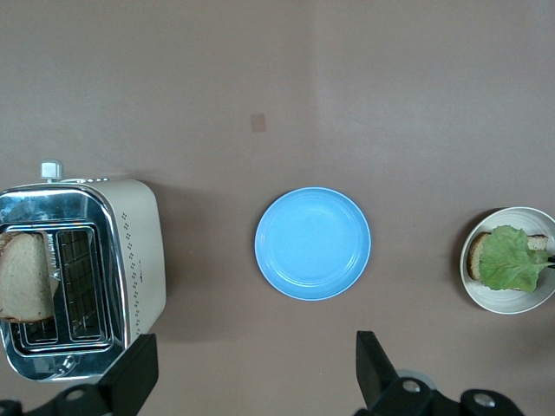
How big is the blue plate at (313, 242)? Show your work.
Physical size: about 19.9 cm
Edges: (255, 243), (370, 243)
Size in the image = 370 - 255 = 115 px
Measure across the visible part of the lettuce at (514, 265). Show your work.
Physical size: about 11.4 cm
Edges: (483, 241), (536, 282)
Size in the image = sqrt((536 - 483)^2 + (282 - 241)^2) = 67 px
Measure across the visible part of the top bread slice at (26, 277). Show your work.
Physical size: about 10.2 cm
Edges: (26, 233), (26, 321)
Size in the image = 321 - 233 = 88 px
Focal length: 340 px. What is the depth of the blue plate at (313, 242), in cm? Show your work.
Depth = focal length * physical size / size in the image = 340 * 19.9 / 115 = 58.8 cm
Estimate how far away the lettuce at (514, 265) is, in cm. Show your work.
Depth = focal length * physical size / size in the image = 340 * 11.4 / 67 = 57.9 cm
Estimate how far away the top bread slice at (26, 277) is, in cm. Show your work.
Depth = focal length * physical size / size in the image = 340 * 10.2 / 88 = 39.4 cm
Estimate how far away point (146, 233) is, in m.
0.500
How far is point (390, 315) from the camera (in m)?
0.622
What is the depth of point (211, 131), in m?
0.562
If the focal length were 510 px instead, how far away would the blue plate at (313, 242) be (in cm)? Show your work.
Depth = focal length * physical size / size in the image = 510 * 19.9 / 115 = 88.3 cm
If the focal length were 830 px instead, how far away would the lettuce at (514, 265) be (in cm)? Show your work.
Depth = focal length * physical size / size in the image = 830 * 11.4 / 67 = 141.2 cm
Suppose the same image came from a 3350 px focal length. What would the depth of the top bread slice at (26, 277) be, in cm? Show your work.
Depth = focal length * physical size / size in the image = 3350 * 10.2 / 88 = 388.3 cm
